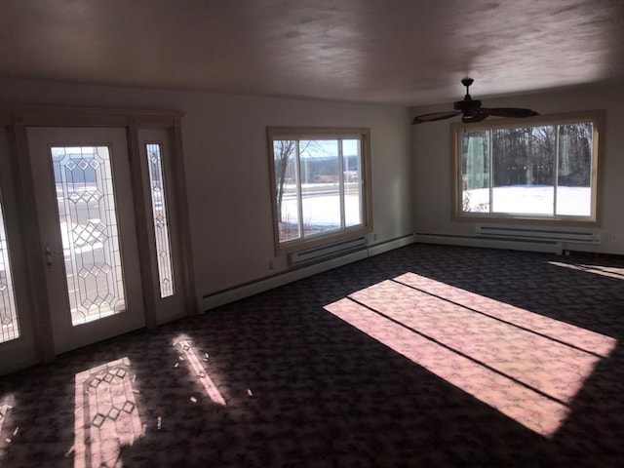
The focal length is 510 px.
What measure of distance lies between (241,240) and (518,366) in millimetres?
3368

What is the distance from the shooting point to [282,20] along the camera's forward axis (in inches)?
105

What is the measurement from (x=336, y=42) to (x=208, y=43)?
0.81 meters

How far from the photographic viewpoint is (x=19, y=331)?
4.27m

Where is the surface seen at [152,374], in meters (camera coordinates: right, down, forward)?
(-1.27, 1.12, 4.07)

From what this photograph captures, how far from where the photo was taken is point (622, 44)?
12.3 ft

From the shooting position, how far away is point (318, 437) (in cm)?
309

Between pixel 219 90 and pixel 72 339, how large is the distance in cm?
286

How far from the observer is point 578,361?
3.97 meters

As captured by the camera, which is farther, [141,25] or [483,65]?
[483,65]

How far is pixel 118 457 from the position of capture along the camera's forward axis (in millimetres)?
2965

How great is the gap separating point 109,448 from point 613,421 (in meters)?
3.06

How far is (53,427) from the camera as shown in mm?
3338

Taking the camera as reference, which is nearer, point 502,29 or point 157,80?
point 502,29

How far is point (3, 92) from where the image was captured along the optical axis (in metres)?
4.07

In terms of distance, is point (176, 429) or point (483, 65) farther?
point (483, 65)

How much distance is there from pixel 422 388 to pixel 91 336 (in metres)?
3.06

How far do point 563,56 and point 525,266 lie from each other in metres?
3.54

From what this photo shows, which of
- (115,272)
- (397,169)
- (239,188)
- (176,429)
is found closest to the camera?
(176,429)

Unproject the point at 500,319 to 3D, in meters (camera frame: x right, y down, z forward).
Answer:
(1.84, 0.83, 4.98)

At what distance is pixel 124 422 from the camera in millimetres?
3352

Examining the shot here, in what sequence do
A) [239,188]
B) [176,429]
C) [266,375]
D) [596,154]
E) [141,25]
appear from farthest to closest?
1. [596,154]
2. [239,188]
3. [266,375]
4. [176,429]
5. [141,25]

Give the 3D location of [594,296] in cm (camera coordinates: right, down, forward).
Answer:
(307, 68, 555)
